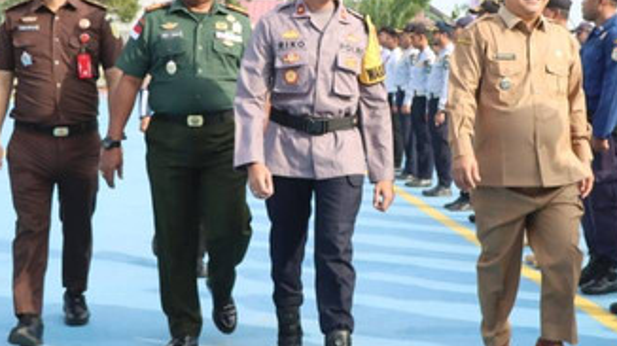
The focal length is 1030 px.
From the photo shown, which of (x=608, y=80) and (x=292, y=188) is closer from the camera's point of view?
(x=292, y=188)

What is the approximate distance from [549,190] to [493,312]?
0.64 meters

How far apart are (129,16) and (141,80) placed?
54.7 m

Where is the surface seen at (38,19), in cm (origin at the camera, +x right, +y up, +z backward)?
(-141, 81, -556)

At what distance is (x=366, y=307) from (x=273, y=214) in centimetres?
164

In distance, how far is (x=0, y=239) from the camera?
8659 mm

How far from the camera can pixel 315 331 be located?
5.63 meters

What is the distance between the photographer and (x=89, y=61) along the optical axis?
18.4 feet

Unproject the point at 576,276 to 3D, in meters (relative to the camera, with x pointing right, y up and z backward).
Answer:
(1.24, -0.49, -4.73)

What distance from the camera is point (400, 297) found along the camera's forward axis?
256 inches

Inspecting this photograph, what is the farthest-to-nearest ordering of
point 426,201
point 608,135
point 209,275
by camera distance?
point 426,201, point 608,135, point 209,275

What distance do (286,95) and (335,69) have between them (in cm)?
26

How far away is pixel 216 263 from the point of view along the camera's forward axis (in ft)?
17.8

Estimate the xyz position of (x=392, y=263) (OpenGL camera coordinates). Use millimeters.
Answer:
(628, -676, -7700)

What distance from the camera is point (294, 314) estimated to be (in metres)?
4.90

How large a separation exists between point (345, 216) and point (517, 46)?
1.13 metres

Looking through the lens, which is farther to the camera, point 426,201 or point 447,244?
point 426,201

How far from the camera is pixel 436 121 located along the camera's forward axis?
11.9 meters

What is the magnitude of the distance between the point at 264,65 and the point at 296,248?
2.85 ft

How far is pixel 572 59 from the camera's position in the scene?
4.87 metres

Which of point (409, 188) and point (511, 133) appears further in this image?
point (409, 188)

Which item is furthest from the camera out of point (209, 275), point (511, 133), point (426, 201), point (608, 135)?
point (426, 201)

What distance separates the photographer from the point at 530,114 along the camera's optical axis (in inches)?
185
